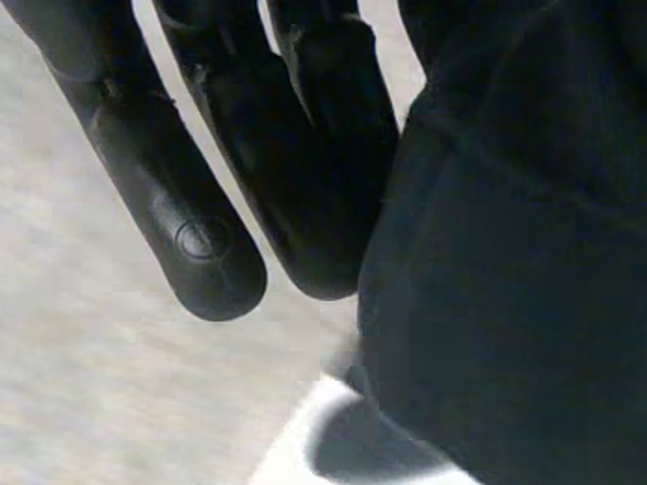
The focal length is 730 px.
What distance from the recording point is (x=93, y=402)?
0.64m

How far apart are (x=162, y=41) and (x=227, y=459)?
0.38 metres

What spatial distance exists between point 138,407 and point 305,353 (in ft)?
0.51

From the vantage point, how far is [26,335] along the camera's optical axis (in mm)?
636

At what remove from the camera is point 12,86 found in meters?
0.65

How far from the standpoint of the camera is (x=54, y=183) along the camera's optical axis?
2.149 ft

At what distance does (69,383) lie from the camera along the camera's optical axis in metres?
0.64

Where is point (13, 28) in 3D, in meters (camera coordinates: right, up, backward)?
(-0.257, 0.178, -0.660)

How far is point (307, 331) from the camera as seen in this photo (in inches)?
27.58

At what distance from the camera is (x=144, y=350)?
659 mm

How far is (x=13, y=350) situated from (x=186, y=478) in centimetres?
18.2

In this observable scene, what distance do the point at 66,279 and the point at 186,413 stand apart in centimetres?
15.5

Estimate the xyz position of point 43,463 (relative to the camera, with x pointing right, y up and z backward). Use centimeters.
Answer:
(-23.3, -18.6, -62.8)

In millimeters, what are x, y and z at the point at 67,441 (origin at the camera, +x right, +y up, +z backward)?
(-215, -169, -634)

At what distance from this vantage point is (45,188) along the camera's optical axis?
0.65 m

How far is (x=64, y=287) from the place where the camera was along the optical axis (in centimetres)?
64.7

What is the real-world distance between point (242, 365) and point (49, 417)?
0.17 metres
